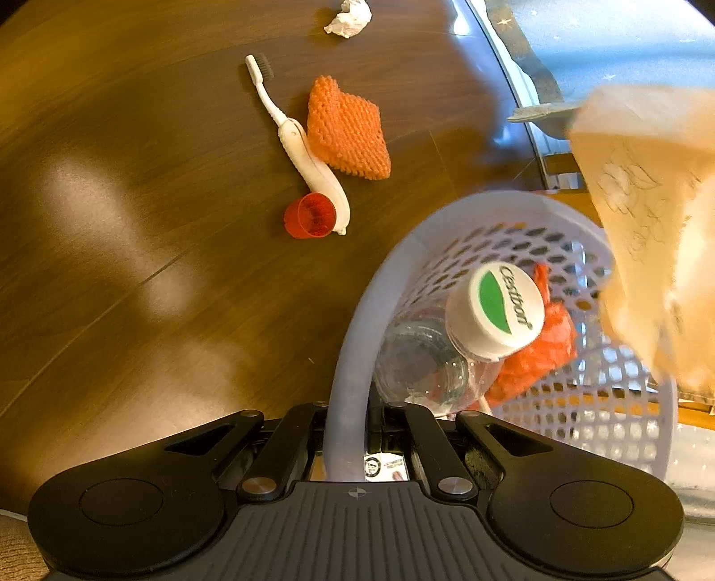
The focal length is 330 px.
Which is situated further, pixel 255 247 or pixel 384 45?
pixel 384 45

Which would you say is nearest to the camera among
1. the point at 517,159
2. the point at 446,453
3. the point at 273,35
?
the point at 446,453

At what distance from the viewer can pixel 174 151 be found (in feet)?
0.70

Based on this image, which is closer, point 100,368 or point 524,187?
point 100,368

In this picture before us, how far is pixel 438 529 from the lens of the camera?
0.05 meters

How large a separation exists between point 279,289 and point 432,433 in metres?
0.22

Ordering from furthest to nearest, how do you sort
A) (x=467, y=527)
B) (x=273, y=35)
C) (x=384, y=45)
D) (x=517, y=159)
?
(x=517, y=159) > (x=384, y=45) > (x=273, y=35) > (x=467, y=527)

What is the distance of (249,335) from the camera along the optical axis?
10.38 inches

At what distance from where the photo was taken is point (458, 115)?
42.9 cm

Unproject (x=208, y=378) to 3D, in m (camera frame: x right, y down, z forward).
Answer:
(-0.119, 0.053, 0.243)

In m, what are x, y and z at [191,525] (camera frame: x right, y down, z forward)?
(-0.029, 0.037, 0.043)

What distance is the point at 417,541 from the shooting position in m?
0.04

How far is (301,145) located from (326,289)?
0.14 metres

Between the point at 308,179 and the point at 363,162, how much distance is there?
0.06 meters

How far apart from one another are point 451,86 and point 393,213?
0.28 metres

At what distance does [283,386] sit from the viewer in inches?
11.21

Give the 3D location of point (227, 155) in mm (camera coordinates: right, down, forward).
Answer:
(-108, -130, 240)

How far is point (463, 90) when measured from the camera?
442 mm

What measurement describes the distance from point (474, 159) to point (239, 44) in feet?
1.21

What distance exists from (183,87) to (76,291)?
7.35 inches

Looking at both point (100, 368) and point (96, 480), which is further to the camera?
point (100, 368)

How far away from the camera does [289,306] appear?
0.28 meters

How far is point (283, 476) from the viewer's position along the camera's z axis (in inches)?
2.39
